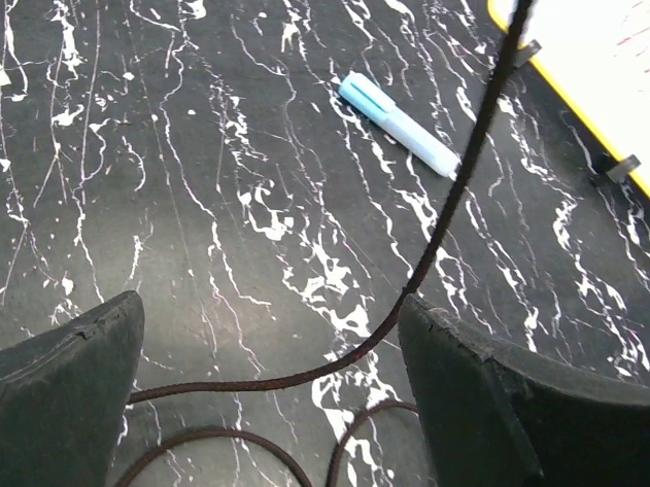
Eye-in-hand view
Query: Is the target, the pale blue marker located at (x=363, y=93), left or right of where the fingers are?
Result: right
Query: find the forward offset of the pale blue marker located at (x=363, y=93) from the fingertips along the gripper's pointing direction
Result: 24.9 cm
